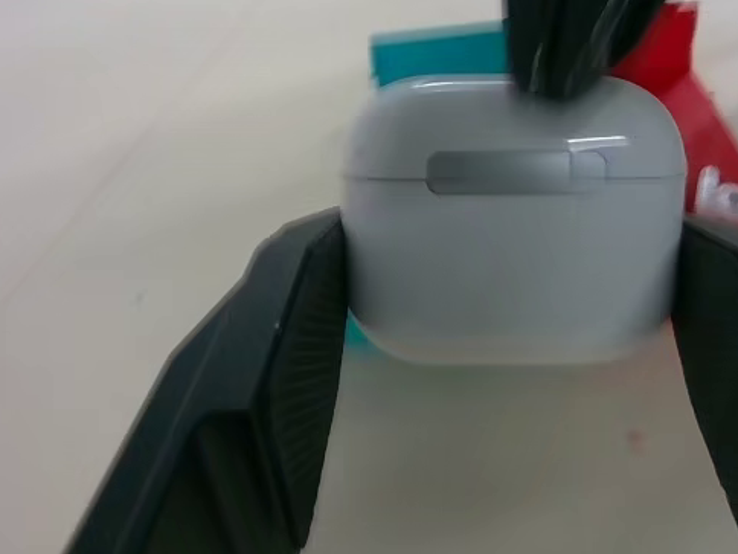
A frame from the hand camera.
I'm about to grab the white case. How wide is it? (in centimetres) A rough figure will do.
~5 centimeters
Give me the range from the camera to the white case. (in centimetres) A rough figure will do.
~9 centimeters
